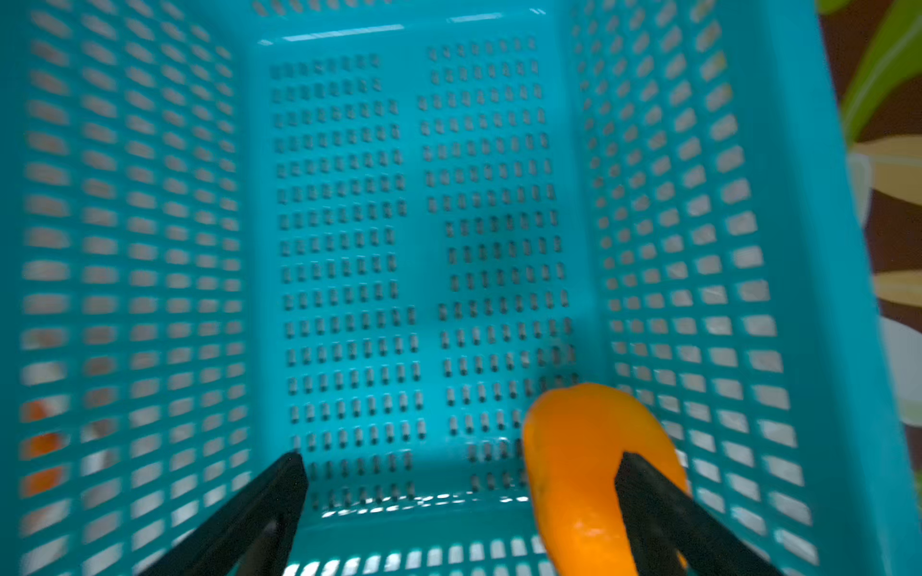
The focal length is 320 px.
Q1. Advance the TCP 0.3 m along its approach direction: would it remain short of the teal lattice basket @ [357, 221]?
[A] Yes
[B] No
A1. [B]

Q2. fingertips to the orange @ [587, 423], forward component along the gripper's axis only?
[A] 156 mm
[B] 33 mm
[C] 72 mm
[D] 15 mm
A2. [B]

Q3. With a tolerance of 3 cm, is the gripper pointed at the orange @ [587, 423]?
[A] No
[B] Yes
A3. [A]

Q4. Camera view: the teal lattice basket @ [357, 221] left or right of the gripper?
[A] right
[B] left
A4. [B]

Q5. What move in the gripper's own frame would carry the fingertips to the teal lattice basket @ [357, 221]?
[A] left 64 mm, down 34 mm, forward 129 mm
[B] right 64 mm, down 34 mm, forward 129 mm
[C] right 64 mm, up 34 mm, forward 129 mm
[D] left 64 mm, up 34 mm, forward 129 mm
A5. [D]

